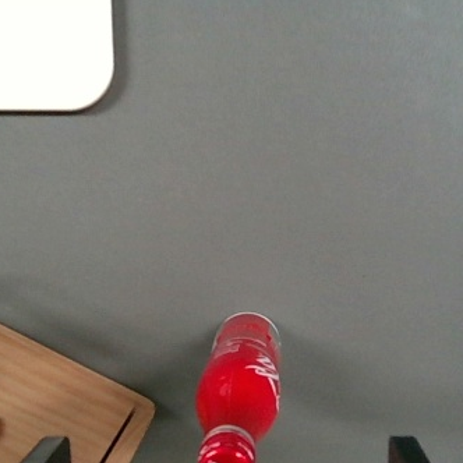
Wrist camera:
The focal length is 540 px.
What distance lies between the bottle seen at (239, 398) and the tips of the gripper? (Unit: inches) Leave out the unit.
6.0

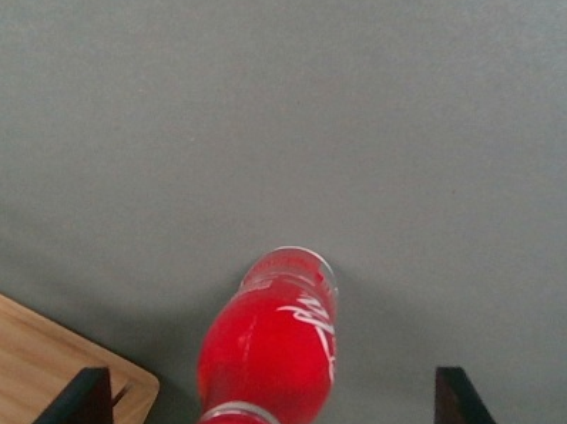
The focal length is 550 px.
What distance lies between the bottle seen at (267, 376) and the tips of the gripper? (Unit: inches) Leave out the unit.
1.1

